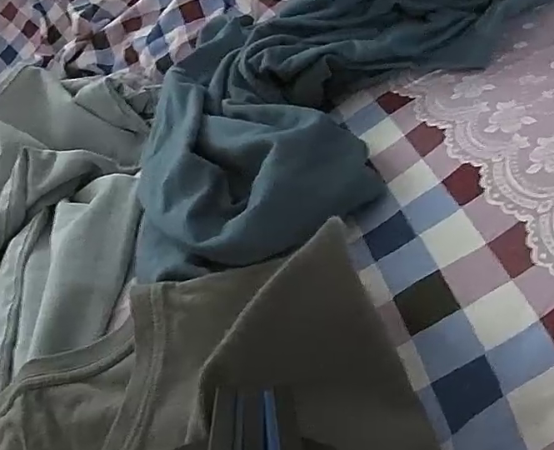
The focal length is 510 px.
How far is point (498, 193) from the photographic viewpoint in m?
0.23

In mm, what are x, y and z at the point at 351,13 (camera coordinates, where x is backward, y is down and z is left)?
(-317, -140, -50)

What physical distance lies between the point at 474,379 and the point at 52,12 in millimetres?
705

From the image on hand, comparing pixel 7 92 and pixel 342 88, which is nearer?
pixel 342 88

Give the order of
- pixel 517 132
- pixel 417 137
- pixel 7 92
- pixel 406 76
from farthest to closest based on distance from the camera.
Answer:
pixel 7 92, pixel 406 76, pixel 417 137, pixel 517 132

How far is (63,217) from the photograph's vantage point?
403mm

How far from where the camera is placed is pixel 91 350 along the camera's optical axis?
0.901 ft

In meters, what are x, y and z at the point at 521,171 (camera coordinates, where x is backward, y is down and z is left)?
(-0.226, -0.027, -0.117)

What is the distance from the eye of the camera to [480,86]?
28.1 cm

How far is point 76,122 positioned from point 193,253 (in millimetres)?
288

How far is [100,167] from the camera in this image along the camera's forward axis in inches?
17.58

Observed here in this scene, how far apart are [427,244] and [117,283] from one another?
0.20 m

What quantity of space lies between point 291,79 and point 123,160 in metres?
0.21

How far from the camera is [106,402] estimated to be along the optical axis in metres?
0.25

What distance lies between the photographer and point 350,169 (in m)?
0.27

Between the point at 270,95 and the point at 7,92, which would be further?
the point at 7,92

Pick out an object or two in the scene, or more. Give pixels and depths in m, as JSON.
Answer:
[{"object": "pale grey garment", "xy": [26, 224], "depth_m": 0.453}]

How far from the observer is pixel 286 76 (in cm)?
32.1
